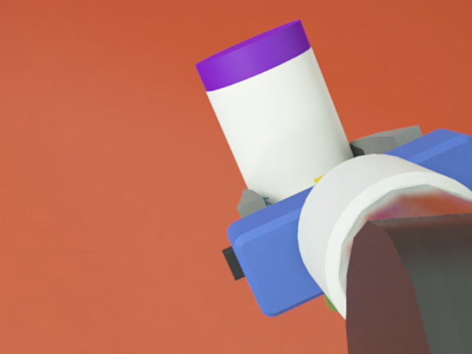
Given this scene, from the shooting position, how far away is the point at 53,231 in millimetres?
1572

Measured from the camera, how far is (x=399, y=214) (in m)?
0.187

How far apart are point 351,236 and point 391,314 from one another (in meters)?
0.072

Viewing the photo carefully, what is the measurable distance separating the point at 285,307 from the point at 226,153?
145.8 cm

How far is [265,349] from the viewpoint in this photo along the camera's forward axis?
1.422m

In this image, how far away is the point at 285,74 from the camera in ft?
1.048

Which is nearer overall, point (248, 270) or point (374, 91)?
point (248, 270)

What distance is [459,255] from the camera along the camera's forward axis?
12.3 cm

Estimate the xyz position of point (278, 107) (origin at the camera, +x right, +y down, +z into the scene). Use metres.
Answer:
(0.021, -0.034, 0.321)

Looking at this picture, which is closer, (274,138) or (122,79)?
(274,138)

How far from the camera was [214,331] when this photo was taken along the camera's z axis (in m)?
1.442

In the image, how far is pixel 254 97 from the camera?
1.053 ft

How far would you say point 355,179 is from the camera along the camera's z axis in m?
0.219

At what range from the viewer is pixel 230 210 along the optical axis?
161.2cm

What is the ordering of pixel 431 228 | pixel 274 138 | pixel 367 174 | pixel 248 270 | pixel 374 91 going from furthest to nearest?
1. pixel 374 91
2. pixel 274 138
3. pixel 248 270
4. pixel 367 174
5. pixel 431 228

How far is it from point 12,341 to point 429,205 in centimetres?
139.5

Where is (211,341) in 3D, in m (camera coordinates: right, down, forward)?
(-0.054, 0.360, 1.430)

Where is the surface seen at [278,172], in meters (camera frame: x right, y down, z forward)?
(0.021, -0.002, 0.331)

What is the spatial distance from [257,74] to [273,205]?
0.260 feet

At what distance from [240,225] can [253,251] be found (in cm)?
1.6

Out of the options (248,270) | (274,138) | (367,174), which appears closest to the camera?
(367,174)

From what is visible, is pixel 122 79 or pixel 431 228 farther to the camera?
pixel 122 79

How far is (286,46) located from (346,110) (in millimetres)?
1504
